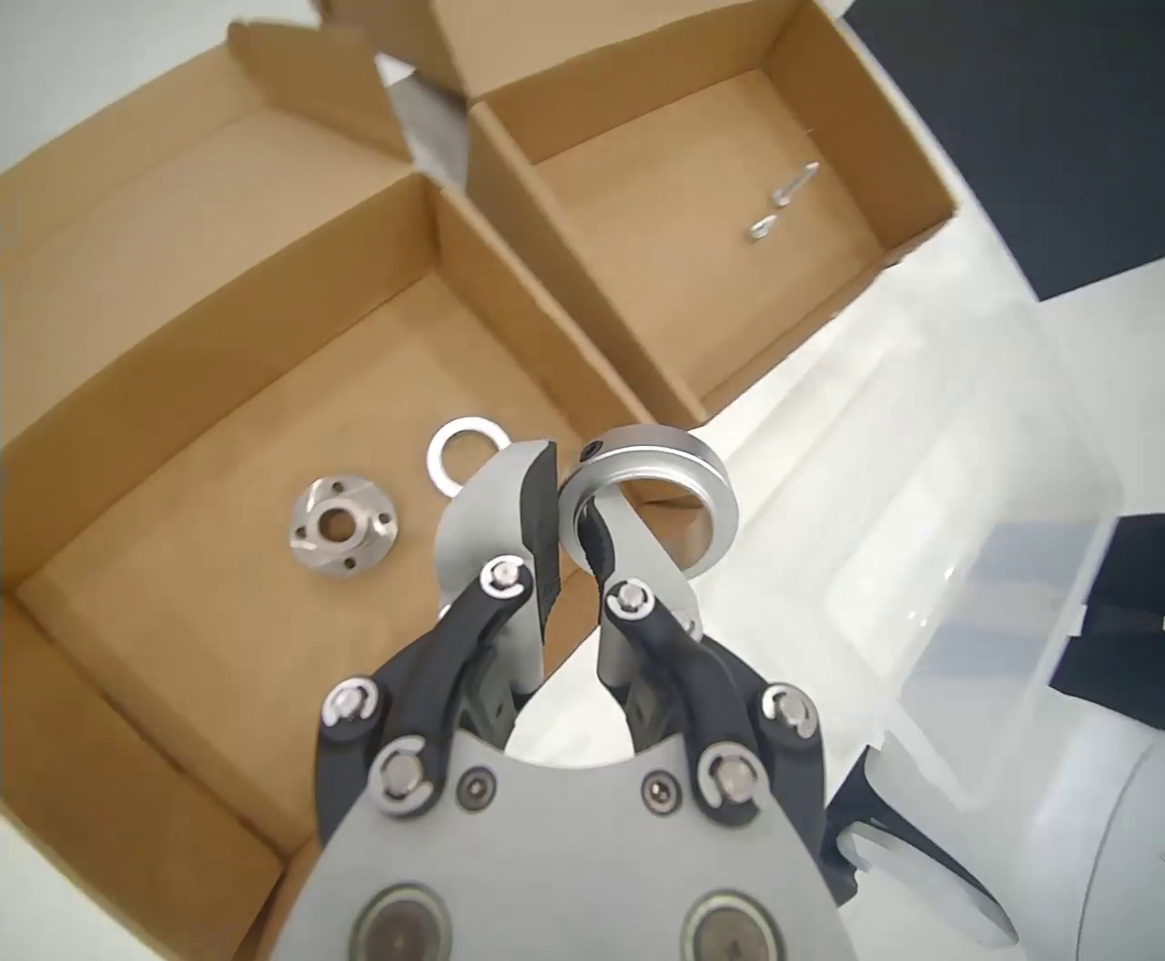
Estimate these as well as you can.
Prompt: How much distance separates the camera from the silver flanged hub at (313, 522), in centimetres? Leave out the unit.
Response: 21.9

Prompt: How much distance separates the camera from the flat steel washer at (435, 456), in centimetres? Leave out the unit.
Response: 24.8

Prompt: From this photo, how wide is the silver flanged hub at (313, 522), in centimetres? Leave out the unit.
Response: 5.6

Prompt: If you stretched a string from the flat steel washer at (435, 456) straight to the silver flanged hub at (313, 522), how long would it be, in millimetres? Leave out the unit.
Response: 71

